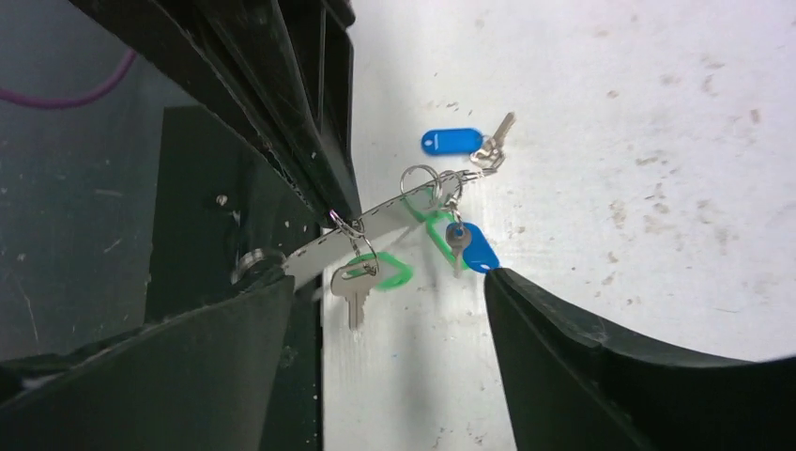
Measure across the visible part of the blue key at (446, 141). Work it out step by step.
Actual span ≈ 4.8 cm
Edges: (421, 143), (482, 140)
Span in pixels = √((482 - 421)² + (143 - 140)²) = 61 px
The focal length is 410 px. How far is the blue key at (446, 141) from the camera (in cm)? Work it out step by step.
Depth = focal length × actual span / span in pixels = 410 × 4.8 / 61 = 32.3 cm
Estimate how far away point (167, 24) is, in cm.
11.2
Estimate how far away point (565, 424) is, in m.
0.082
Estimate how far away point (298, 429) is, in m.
0.282
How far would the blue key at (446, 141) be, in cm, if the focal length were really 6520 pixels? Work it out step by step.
Depth = focal length × actual span / span in pixels = 6520 × 4.8 / 61 = 513.0 cm
